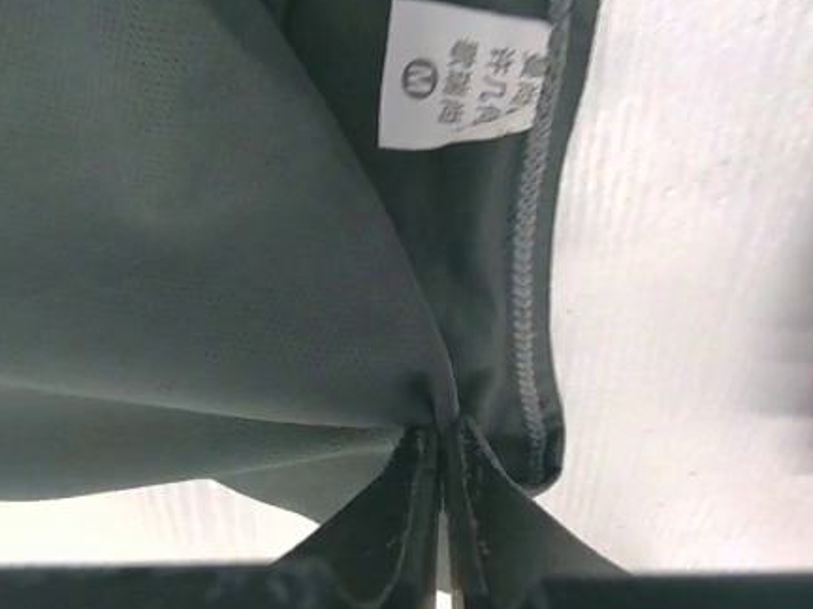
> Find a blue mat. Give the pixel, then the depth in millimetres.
I'd need a view that shows the blue mat, and this one doesn't.
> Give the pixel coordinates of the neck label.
(465, 76)
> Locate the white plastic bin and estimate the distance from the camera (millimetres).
I can't spot any white plastic bin.
